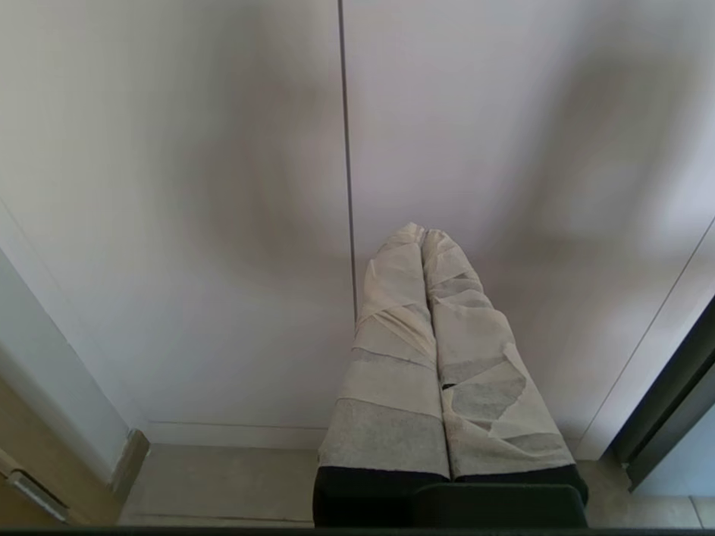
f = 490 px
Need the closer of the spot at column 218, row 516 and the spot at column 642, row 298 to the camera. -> the spot at column 642, row 298
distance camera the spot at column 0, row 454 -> 67.2 centimeters
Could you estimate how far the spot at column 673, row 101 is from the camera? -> 49.7 centimeters
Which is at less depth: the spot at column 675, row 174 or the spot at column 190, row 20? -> the spot at column 190, row 20
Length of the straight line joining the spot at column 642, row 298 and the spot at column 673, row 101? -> 31.5 centimeters
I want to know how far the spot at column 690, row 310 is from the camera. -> 72.0 centimeters
